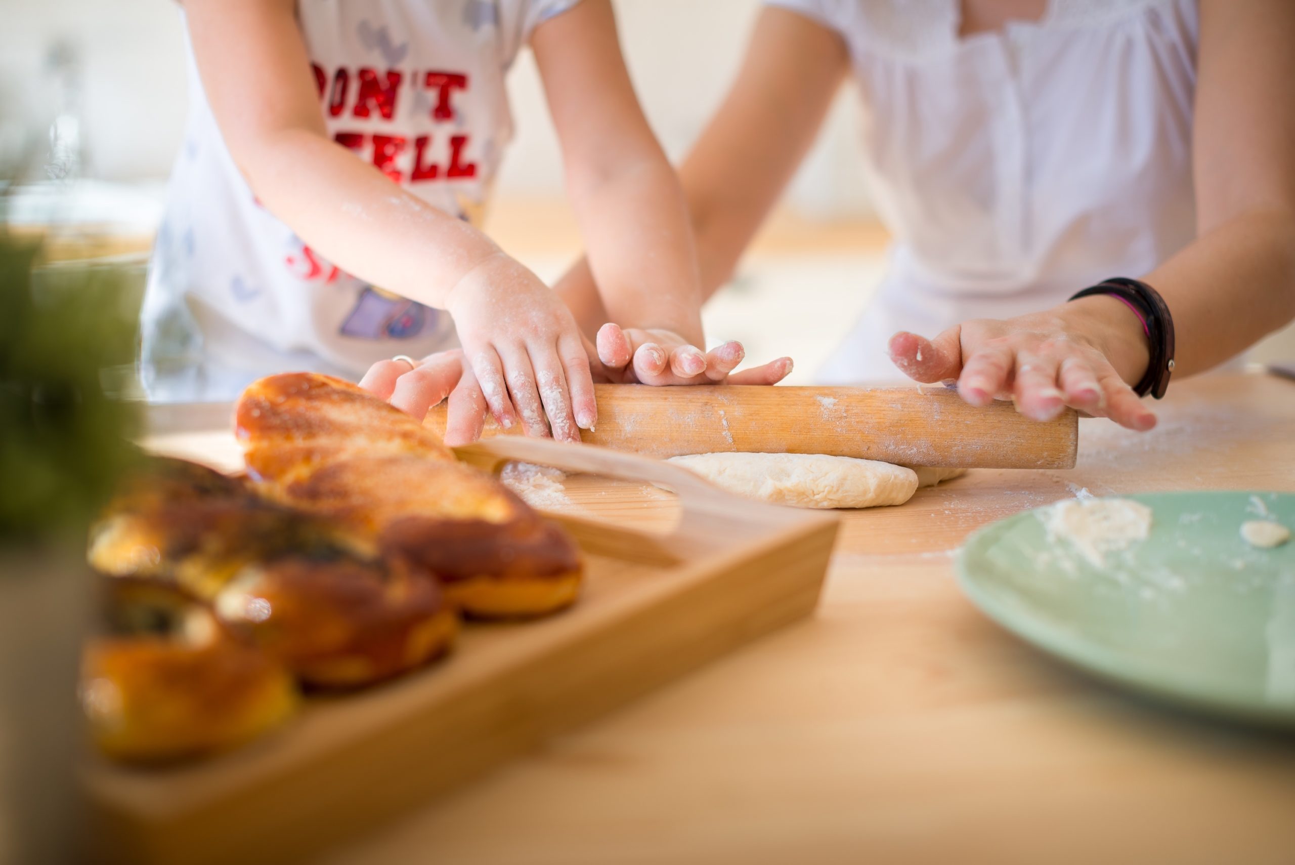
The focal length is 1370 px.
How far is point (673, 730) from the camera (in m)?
0.48
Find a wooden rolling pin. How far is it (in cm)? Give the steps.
Pixel: (825, 426)
Endpoints: (431, 411), (1074, 437)
Size in pixels = √((1074 - 431)² + (437 - 411)²) = 644 px
Real size ≈ 35.7 cm
Distance from the camera = focal length × real size / size in pixels = 1370 × 35.7 / 644 = 75.9 cm
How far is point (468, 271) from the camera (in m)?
0.80
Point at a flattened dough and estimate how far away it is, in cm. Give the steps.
Pixel: (805, 479)
Endpoints: (670, 458), (937, 479)
Size in pixels = √((937 - 670)² + (479 - 458)²) = 268 px
Real size ≈ 14.0 cm
Distance from the camera = focal length × real size / size in pixels = 1370 × 14.0 / 268 = 71.6 cm
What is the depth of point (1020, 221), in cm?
119.1
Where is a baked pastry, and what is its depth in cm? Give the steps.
Pixel: (275, 575)
Endpoints: (112, 502), (445, 650)
Size in pixels = √((445 - 112)² + (650 - 502)²) = 364 px
Real size ≈ 12.4 cm
Distance from the camera = focal length × real size / size in pixels = 1370 × 12.4 / 364 = 46.7 cm
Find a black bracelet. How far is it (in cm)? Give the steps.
Pixel: (1150, 326)
Endpoints: (1122, 276), (1168, 386)
Size in pixels = √((1168 - 1122)² + (386 - 276)²) = 119 px
Real size ≈ 7.1 cm
Distance from the camera = focal length × real size / size in pixels = 1370 × 7.1 / 119 = 81.7 cm
